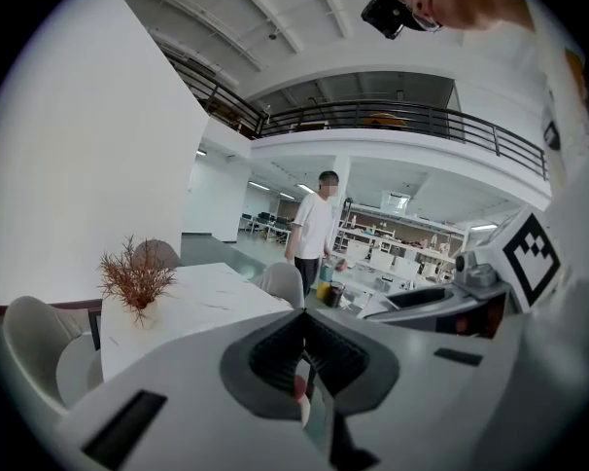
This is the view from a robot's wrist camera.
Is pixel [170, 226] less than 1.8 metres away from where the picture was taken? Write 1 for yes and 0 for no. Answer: 1
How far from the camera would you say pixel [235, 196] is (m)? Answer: 4.46 metres
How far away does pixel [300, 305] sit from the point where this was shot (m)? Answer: 0.88 metres
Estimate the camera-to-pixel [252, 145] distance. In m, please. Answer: 3.15 metres
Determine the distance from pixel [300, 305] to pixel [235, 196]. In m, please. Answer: 4.41 metres
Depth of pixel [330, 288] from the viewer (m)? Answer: 1.99 metres
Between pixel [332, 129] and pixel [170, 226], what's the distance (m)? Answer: 2.67 metres
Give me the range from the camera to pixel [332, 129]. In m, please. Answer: 2.12 metres
